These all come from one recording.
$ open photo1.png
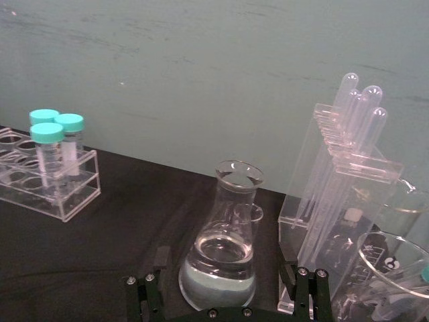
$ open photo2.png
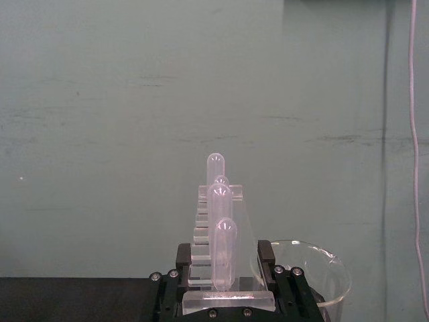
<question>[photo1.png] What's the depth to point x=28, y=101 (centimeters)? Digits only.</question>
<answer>84.0</answer>
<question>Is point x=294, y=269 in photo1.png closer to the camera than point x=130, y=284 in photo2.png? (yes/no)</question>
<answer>yes</answer>
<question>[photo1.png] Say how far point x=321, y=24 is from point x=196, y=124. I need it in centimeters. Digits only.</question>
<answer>38.1</answer>
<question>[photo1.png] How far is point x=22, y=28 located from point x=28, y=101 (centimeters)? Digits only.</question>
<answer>21.9</answer>
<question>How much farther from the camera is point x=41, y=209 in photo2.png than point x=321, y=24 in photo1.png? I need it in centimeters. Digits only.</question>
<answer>10.4</answer>
